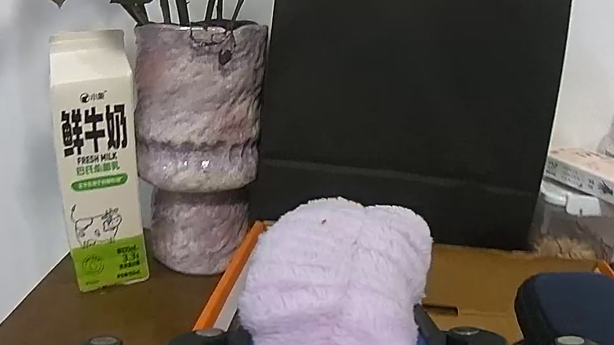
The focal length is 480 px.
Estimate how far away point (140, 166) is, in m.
0.41
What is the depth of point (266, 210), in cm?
43.3
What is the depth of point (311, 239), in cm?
13.4
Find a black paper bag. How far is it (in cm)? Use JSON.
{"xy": [416, 91], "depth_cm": 39.4}
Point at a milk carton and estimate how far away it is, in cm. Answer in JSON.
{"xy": [99, 162], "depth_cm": 37.6}
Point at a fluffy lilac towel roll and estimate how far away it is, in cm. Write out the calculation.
Location: (338, 318)
Endpoints: (238, 317), (414, 321)
Span in the image = sqrt((414 - 238)^2 + (321 - 317)^2) = 176 px
Real span ≈ 4.5 cm
Depth = focal length * real span / span in the image = 480 * 4.5 / 176 = 12.3 cm
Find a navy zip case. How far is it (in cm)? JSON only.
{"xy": [587, 321], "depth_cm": 16.4}
